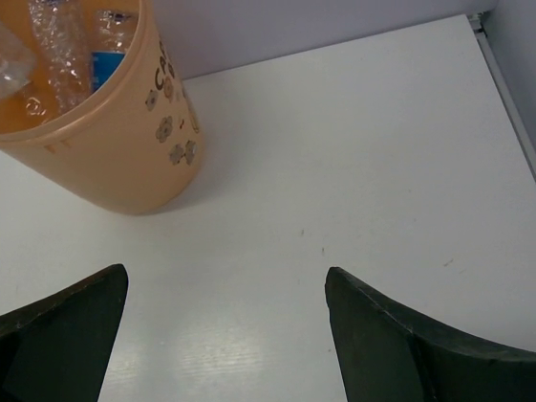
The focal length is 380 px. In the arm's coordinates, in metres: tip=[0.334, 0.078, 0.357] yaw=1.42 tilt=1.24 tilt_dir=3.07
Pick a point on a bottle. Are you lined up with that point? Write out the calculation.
Bottle: pixel (56, 19)
Going straight down, the gripper lands at: (303, 338)
Offset right in the image ≈ -0.221 m
Offset up in the image ≈ 0.313 m
Image right, in the arm's axes = (cos(yaw), sin(yaw)) = (cos(1.42), sin(1.42)) = (0.150, 0.989)
Image up, in the arm's axes = (-sin(yaw), cos(yaw)) = (-0.989, 0.150)
Move = offset right × image right + offset up × image up = -0.221 × (0.150, 0.989) + 0.313 × (-0.989, 0.150) = (-0.343, -0.172) m
New position = tip + move = (0.334, 0.078) + (-0.343, -0.172) = (-0.009, -0.094) m
Length of the move = √((-0.343)² + (-0.172)²) = 0.384 m
Lined up (within 0.02 m)? 0.384 ≥ 0.02, so no
